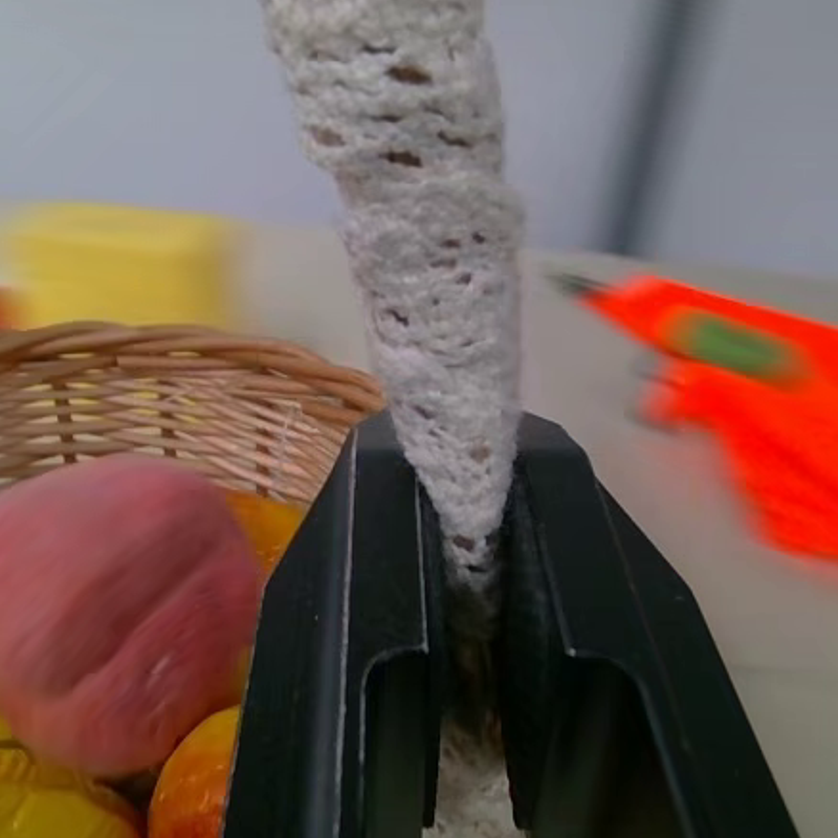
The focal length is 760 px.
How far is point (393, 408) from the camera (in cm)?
6.7
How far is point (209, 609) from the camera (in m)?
0.167
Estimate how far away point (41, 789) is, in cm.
15.1
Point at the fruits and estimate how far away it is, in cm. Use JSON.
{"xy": [71, 611], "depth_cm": 14.7}
